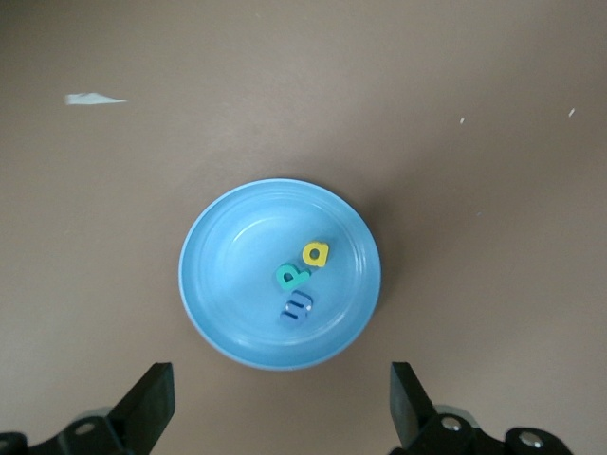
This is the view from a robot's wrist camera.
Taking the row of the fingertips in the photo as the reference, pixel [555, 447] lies below it.
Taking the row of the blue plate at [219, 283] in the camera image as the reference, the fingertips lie below it.
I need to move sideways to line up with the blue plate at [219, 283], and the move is 7.9 centimetres left.
